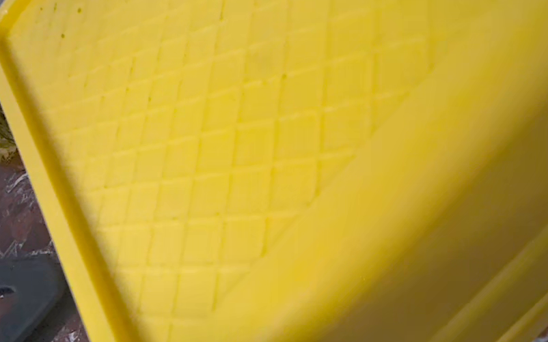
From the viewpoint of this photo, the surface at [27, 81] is 0.16 metres away.
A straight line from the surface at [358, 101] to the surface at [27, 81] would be 0.13 metres long.
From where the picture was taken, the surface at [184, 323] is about 0.09 metres away.
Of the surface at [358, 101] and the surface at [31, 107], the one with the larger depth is the surface at [31, 107].
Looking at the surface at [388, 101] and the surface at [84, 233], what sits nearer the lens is the surface at [388, 101].
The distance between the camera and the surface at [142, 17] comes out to 0.14 metres.
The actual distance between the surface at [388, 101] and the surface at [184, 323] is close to 0.05 metres.
